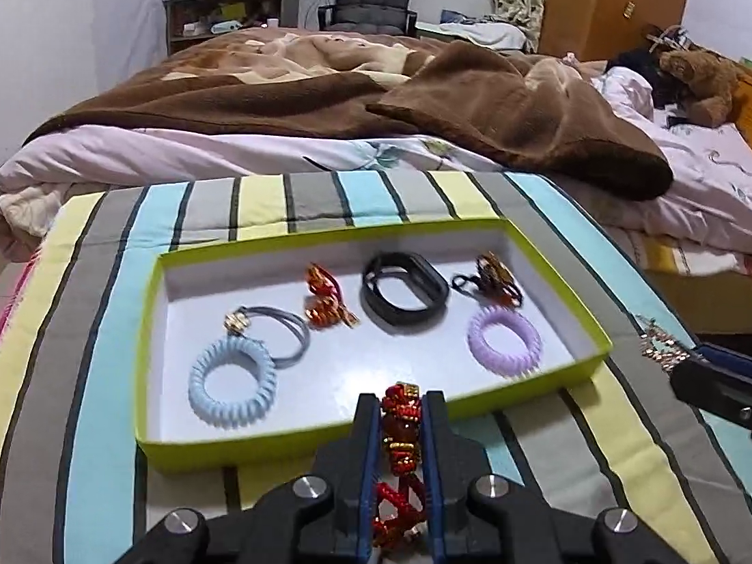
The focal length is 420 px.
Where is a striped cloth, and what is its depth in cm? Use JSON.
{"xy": [641, 459], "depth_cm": 21.8}
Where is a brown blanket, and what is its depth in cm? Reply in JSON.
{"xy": [524, 111], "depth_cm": 63.9}
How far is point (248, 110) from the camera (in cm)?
65.5
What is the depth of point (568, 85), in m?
0.653
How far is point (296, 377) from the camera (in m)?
0.238
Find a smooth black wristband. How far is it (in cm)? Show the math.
Location: (425, 280)
Endpoints: (363, 289), (449, 289)
Apparent size = 449 − 363 = 86 px
True size ≈ 5.9 cm
Distance from the camera = focal length × true size ÷ apparent size = 420 × 5.9 ÷ 86 = 28.8 cm
